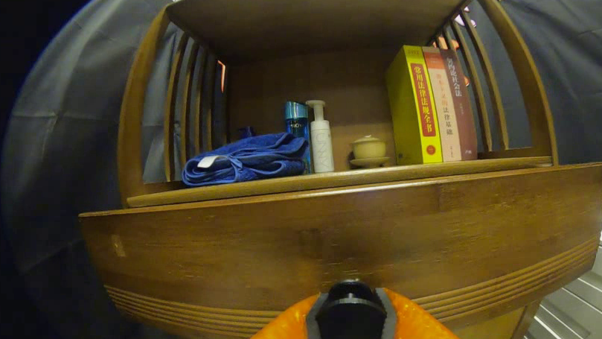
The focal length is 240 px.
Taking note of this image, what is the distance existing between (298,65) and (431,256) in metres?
0.628

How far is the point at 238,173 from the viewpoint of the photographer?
33.7cm

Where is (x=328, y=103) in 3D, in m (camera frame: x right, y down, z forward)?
(0.063, -0.194, 0.600)

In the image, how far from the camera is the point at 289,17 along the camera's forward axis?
16.98 inches

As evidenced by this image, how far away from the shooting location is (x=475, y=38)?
30.6 centimetres

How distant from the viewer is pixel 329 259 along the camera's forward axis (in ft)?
0.507

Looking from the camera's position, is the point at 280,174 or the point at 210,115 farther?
the point at 210,115

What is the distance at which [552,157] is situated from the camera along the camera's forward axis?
17.8 cm

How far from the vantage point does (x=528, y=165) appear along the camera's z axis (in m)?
0.189

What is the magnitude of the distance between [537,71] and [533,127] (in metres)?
0.098

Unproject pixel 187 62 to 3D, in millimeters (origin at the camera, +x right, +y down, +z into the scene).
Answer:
(-250, -259, 428)

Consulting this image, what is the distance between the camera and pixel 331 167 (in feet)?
1.844

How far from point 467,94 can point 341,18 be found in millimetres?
332

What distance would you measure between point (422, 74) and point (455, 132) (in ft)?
0.478

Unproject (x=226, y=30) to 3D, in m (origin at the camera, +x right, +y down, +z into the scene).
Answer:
(-0.188, -0.360, 0.446)

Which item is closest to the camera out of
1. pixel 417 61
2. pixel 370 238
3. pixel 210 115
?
pixel 370 238

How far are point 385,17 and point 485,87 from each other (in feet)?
0.928

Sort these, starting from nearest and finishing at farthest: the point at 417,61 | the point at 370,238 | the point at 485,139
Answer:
the point at 370,238, the point at 485,139, the point at 417,61

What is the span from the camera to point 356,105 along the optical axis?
0.589 meters

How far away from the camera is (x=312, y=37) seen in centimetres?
52.8

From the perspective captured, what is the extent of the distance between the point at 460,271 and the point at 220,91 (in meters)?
0.661

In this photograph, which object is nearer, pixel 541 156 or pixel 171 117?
pixel 541 156

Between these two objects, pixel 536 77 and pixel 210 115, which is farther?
pixel 210 115
